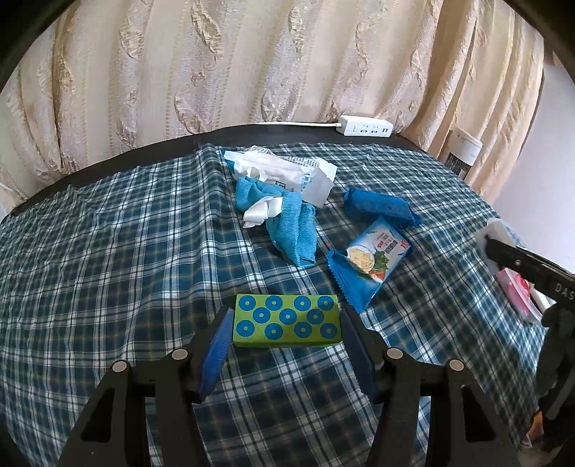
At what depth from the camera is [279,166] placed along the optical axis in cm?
23.2

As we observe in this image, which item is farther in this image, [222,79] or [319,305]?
[222,79]

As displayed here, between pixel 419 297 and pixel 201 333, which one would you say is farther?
pixel 419 297

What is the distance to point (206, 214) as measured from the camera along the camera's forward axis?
0.673ft

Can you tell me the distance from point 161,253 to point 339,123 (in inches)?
18.00

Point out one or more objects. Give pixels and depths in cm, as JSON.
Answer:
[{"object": "white power strip", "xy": [365, 128], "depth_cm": 45.7}, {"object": "light blue towel", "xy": [291, 223], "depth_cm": 16.2}, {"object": "cream curtain", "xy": [252, 65], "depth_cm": 28.6}, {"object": "dark blue roll", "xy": [377, 207], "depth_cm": 23.1}, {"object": "plaid cloth", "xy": [108, 252], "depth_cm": 17.3}, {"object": "crumpled white bag", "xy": [288, 171], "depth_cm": 23.1}]

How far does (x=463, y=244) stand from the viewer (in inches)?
9.80

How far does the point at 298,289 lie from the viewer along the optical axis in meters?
0.176

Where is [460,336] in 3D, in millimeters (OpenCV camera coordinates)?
(169, 83, 157)

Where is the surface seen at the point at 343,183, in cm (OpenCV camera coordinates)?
(7.7, -9.8, 29.6)

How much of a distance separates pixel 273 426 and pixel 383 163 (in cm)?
42.8

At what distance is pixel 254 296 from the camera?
0.409ft

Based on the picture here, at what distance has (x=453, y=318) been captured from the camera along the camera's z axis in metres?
0.171

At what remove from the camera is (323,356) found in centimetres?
14.3

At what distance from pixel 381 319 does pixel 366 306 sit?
0.021 m

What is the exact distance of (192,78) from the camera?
268mm

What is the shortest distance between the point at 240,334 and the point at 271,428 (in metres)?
0.067

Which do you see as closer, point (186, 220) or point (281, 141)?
point (186, 220)
